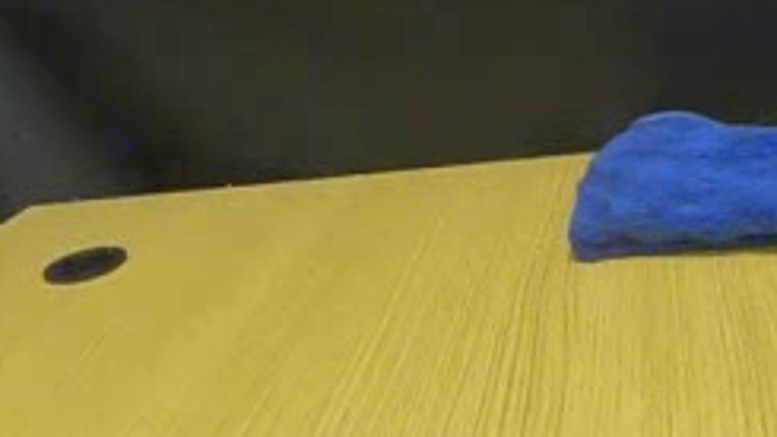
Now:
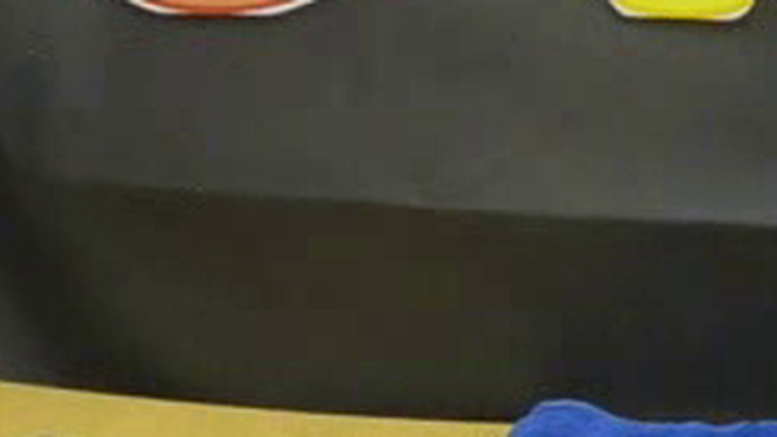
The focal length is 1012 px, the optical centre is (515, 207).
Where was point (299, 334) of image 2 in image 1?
[361, 91]
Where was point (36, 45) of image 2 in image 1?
out of view
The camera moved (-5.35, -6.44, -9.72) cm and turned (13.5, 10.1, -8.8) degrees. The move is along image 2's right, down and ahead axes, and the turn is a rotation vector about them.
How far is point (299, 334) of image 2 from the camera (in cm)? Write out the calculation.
Same point in image 1: (361, 91)
Lens distortion: too large to triangulate
Estimated depth ≈ 73.5 cm
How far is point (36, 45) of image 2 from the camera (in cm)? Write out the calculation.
Same point in image 1: out of view, so can't triangulate
Estimated depth ≈ 74.7 cm
